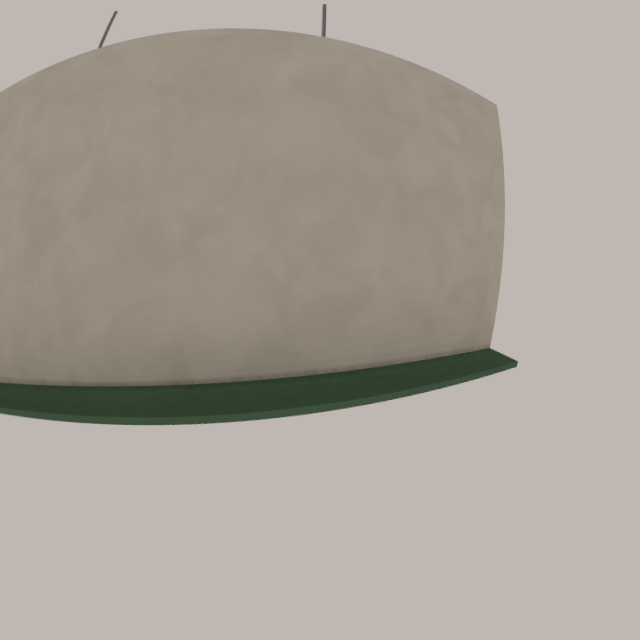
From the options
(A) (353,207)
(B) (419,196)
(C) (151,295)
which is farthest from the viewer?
(B) (419,196)

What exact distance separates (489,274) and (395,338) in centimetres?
104.1

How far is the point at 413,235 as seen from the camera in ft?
5.483

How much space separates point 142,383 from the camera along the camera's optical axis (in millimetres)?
1417

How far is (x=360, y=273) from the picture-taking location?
1636mm

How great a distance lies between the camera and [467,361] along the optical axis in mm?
1917

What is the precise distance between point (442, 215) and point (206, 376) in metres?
1.893

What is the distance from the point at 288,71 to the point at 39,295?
2074mm

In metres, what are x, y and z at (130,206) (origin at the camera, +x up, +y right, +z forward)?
(0.620, -1.035, 1.151)

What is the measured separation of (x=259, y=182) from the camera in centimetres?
133.0

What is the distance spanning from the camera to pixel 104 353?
4.260 ft

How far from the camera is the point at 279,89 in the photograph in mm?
1188

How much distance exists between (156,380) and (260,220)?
113.7cm

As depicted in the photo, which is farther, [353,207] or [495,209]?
[495,209]

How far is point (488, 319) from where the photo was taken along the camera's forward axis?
6.858ft

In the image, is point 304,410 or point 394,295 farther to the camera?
point 394,295

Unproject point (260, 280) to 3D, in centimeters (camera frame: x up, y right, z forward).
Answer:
(21.9, -33.0, 147.9)

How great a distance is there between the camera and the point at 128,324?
1.312m

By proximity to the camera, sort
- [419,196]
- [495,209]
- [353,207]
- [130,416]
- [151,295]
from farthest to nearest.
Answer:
1. [495,209]
2. [419,196]
3. [353,207]
4. [151,295]
5. [130,416]

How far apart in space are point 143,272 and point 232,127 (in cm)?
94.2

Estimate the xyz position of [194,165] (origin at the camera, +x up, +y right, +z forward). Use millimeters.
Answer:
(832, -676, 1201)

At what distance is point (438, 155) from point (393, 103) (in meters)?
0.486

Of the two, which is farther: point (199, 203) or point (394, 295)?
point (394, 295)
